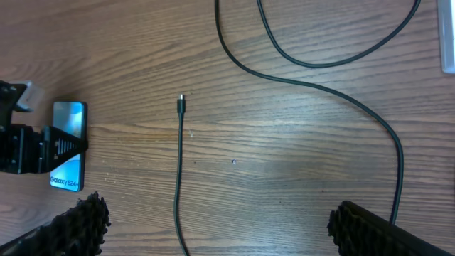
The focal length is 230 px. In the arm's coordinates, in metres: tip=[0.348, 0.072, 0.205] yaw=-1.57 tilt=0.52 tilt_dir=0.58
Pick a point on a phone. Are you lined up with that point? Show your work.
Phone: at (70, 111)
Going straight down, the gripper lands at: (275, 153)
Gap right in the image ≈ -0.351 m
Gap up in the image ≈ 0.059 m
Image right, in the arm's axes = (cos(yaw), sin(yaw)) = (cos(-1.57), sin(-1.57)) = (0.001, -1.000)
Image up, in the arm's axes = (-sin(yaw), cos(yaw)) = (1.000, 0.001)
Move = gap right × image right + gap up × image up = -0.351 × (0.001, -1.000) + 0.059 × (1.000, 0.001) = (0.059, 0.351) m
Goal = tip + move = (0.348, 0.072) + (0.059, 0.351) = (0.407, 0.423) m
Length of the move = √(0.059² + 0.351²) = 0.356 m
Lined up (within 0.02 m)? 0.356 ≥ 0.02, so no
